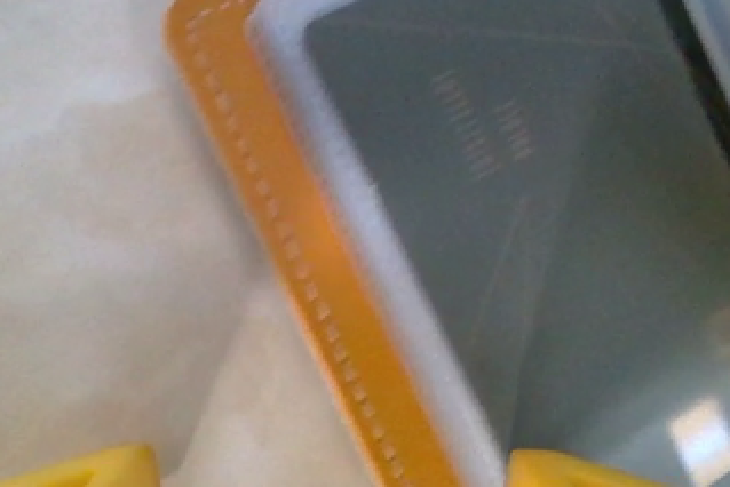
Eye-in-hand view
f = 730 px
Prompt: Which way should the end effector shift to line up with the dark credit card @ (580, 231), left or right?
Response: Relative to the end effector, the dark credit card @ (580, 231) falls on the right.

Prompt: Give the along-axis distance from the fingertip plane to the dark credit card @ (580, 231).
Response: Depth-wise, along the approach, the dark credit card @ (580, 231) lies in front of the fingers by 0.8 in.

